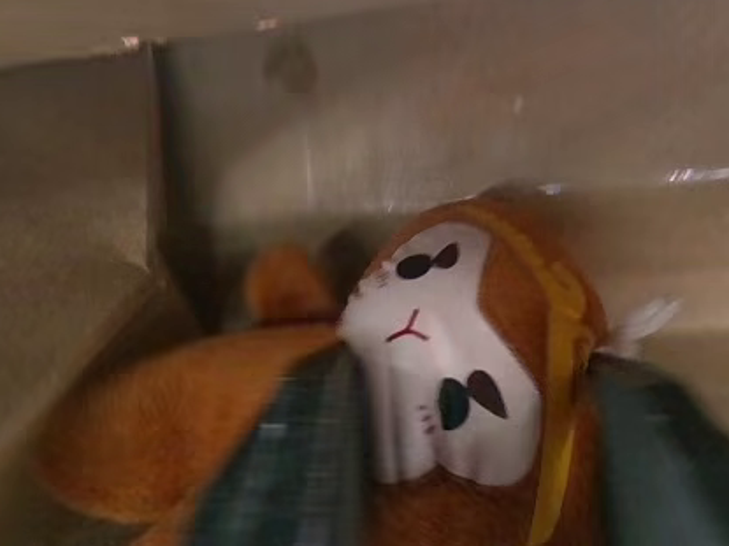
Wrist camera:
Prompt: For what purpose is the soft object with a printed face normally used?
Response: Play, comfort or decoration.

Prompt: What's the as-the-crow-flies distance from the monkey toy near column 438, row 446 to point column 397, row 209? Use a full sentence.
Response: As the crow flies, the monkey toy near column 438, row 446 to point column 397, row 209 is 82 millimeters.

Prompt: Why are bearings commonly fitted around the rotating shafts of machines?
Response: Bearings support the shaft and reduce friction as it turns.

Prompt: Give the depth of point column 317, row 122 relative to the camera. Use a full sentence.
Response: In camera coordinates, point column 317, row 122 has a depth of 166 millimeters.

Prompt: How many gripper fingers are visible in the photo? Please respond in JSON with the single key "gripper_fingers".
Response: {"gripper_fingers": 2}

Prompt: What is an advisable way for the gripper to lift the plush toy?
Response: Grasp it gently but securely around the head.

